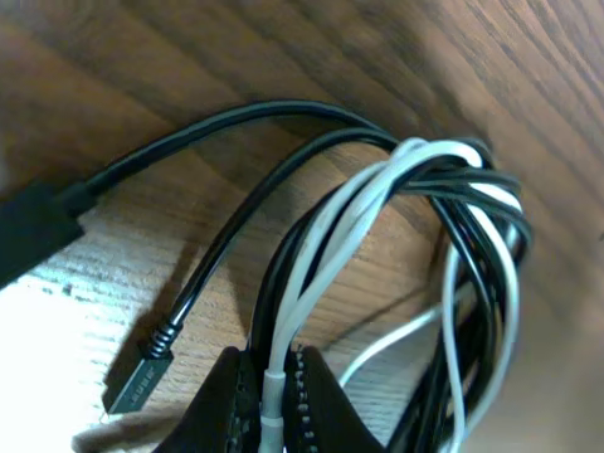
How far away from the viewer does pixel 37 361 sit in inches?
3.90

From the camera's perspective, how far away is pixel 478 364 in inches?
5.88

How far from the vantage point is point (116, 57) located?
0.273ft

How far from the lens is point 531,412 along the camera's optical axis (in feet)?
0.820

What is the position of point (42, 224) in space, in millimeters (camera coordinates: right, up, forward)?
(-57, 0, 85)

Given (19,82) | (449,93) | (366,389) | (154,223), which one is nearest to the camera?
(19,82)

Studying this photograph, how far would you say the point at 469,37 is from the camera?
0.410 feet

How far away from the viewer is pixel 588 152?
17.6 centimetres

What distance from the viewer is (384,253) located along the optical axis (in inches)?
5.60

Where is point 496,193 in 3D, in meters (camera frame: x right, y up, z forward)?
(0.055, 0.009, 0.120)

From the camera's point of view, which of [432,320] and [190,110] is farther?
[432,320]

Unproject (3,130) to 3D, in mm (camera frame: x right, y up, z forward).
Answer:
(-61, 20, 78)

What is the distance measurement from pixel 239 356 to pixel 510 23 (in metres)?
0.127

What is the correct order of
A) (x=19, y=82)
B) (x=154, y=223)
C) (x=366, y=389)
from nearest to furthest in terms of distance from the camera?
(x=19, y=82) → (x=154, y=223) → (x=366, y=389)

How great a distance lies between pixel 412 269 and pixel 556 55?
0.289 ft

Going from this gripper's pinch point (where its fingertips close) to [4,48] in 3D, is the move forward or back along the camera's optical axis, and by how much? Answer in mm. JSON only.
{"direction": "back", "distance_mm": 21}

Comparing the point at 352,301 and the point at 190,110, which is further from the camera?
the point at 352,301

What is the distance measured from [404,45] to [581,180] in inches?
4.55

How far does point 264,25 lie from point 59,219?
6.5cm

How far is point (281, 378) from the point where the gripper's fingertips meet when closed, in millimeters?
12

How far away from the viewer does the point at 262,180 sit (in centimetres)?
10.7

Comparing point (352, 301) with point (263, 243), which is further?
point (352, 301)

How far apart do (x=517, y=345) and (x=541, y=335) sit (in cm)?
1.8

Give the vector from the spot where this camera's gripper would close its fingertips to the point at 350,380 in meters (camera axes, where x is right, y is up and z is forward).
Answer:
(0.027, -0.026, 0.065)

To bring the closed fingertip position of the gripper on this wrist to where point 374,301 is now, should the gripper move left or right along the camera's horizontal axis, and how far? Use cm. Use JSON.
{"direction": "right", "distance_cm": 3.4}

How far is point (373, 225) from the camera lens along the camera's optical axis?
13.5 cm

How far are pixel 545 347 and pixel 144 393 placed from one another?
20.8cm
